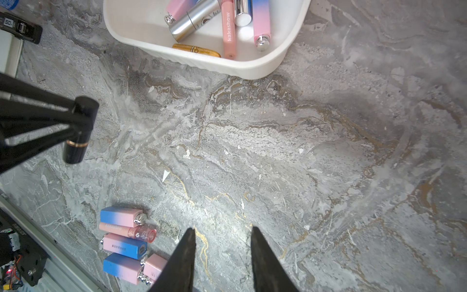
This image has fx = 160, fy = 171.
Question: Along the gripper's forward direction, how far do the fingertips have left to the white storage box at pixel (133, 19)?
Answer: About 0.223 m, forward only.

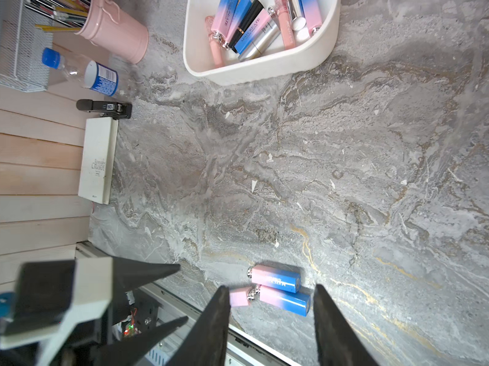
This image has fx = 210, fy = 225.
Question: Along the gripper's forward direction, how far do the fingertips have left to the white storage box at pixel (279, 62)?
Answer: About 0.242 m, forward only.

